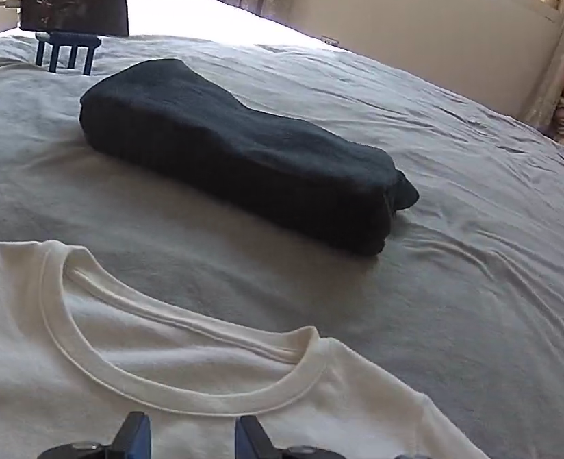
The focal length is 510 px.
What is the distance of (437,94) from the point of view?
120.1cm

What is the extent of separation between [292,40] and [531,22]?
1.525 metres

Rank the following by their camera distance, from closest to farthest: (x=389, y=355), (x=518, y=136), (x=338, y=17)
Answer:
(x=389, y=355) → (x=518, y=136) → (x=338, y=17)

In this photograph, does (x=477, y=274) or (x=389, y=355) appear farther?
(x=477, y=274)

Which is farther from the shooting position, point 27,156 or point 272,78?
point 272,78

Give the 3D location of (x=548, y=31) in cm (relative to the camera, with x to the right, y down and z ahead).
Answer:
(129.0, -95.9, 205.2)

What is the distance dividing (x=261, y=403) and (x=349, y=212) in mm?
178

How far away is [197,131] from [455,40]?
2.152 metres

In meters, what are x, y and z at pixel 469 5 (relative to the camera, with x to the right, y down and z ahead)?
(0.897, -1.049, 2.097)

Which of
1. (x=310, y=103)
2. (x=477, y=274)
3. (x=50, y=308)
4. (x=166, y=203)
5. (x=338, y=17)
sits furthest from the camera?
(x=338, y=17)

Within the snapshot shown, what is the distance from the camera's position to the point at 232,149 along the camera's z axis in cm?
38.6

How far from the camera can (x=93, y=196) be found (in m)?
0.347

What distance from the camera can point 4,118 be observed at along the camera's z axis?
0.421 m

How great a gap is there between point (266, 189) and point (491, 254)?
239mm

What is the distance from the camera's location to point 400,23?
218.8 cm

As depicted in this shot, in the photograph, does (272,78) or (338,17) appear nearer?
(272,78)

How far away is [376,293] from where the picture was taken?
350 mm

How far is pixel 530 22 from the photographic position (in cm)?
206.1

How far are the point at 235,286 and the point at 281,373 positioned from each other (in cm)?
7.1

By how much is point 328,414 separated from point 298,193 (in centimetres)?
17.8

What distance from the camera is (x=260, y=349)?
10.38 inches

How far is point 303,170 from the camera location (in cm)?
38.0

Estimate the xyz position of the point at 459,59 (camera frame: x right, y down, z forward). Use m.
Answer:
(0.850, -0.806, 2.204)
